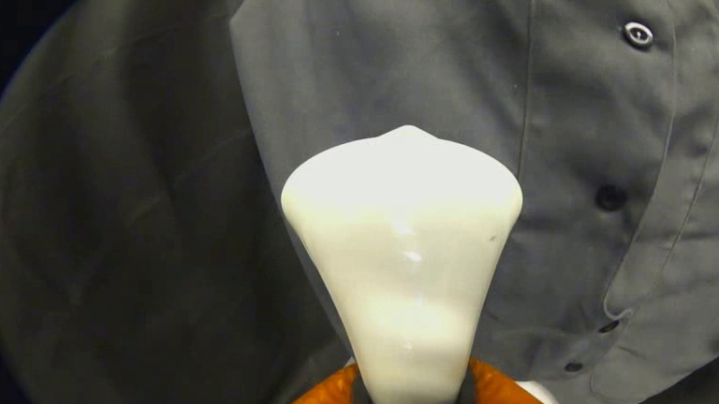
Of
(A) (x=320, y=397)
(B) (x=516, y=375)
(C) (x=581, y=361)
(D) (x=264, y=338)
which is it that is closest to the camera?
(A) (x=320, y=397)

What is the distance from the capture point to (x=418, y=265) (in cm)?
10.5

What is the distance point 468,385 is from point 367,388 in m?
0.04

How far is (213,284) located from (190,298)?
7.7cm

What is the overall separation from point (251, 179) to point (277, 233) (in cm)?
20.0

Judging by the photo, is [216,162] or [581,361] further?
[216,162]

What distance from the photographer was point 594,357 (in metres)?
0.14

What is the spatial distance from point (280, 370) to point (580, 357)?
1030mm

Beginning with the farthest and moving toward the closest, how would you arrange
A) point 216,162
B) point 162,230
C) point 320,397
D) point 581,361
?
point 216,162
point 162,230
point 581,361
point 320,397

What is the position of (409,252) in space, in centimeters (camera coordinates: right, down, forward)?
(1.8, 2.1, 10.6)

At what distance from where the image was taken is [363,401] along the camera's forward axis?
0.295 feet

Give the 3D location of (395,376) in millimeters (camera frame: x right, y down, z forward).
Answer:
(11, 73, 95)

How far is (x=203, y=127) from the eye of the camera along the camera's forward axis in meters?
0.61

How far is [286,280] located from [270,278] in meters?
0.08

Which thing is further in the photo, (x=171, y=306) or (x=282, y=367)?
(x=282, y=367)

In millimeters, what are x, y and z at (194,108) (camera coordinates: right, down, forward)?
(-368, -243, 574)

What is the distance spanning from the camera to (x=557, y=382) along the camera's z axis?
0.558 ft

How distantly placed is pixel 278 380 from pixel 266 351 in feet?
0.63

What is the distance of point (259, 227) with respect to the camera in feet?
2.57

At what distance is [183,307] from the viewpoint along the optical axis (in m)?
0.58

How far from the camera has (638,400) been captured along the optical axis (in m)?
0.13

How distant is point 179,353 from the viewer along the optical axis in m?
0.55

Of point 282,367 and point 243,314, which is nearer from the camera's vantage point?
point 243,314
